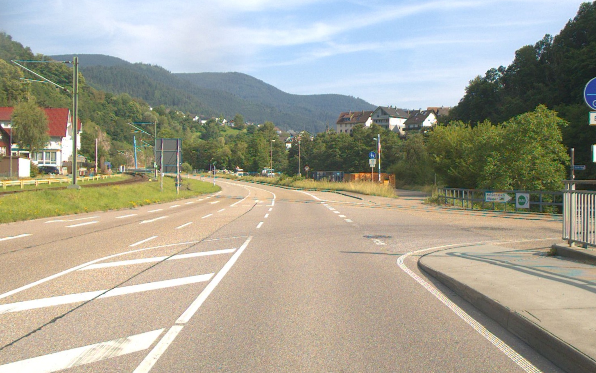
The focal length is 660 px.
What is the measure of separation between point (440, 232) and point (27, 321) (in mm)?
13938

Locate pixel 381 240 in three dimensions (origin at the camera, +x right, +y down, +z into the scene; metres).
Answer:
(2.09, 1.27, 16.41)

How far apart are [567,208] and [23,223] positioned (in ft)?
58.3

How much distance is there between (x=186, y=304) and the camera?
8.13 metres

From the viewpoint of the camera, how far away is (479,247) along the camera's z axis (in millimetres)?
14750

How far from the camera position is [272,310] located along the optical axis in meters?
7.71

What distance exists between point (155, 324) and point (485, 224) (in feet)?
58.7

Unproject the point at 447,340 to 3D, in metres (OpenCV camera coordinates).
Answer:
(1.44, 1.41, 6.38)

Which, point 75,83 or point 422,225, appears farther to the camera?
point 75,83

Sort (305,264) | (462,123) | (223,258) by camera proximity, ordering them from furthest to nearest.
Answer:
(462,123) → (223,258) → (305,264)

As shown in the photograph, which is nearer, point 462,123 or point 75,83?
point 75,83

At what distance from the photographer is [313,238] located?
56.0 feet

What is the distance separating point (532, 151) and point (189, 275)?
136 feet

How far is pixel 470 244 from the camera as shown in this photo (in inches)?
609

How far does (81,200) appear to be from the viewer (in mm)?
33882

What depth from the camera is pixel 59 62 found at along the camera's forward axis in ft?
126

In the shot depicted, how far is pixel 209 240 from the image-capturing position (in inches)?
642

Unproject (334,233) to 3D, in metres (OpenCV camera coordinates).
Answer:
(1.02, 1.25, 18.28)

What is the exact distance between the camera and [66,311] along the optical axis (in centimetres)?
774

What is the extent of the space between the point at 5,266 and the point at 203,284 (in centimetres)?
432

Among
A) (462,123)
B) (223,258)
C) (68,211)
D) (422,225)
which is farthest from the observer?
(462,123)

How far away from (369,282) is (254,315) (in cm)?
280

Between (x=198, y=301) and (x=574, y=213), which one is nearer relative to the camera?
(x=198, y=301)
